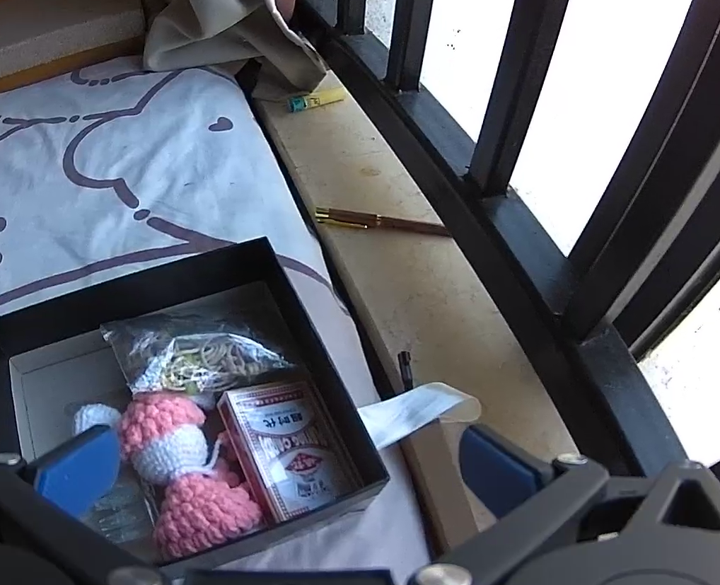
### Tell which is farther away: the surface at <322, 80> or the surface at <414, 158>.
surface at <322, 80>

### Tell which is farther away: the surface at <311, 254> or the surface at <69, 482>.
surface at <311, 254>

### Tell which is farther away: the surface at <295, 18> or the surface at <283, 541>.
surface at <295, 18>

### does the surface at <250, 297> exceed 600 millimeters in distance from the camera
no

